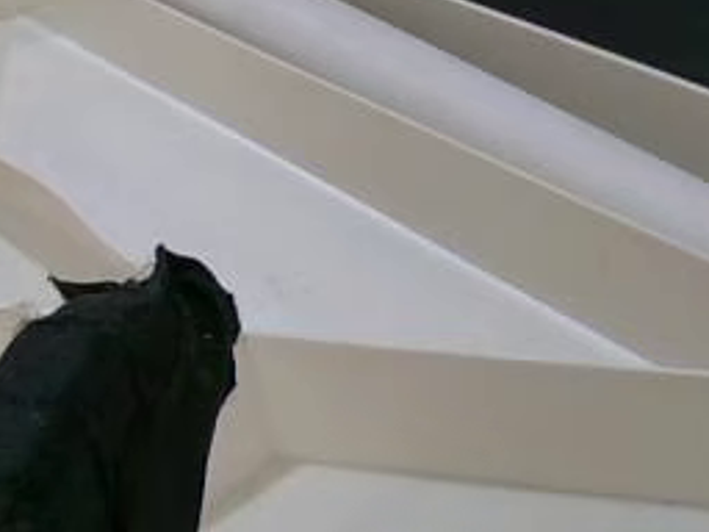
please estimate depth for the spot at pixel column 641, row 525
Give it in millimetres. It's 198 millimetres away.
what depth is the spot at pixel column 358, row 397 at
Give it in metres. 0.21 metres from the camera.
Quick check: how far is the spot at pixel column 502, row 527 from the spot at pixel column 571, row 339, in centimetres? It's about 5 centimetres.
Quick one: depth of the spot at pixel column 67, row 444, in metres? Estimated at 0.07 metres.
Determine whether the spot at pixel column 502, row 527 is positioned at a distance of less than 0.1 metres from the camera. no
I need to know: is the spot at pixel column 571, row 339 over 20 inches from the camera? no
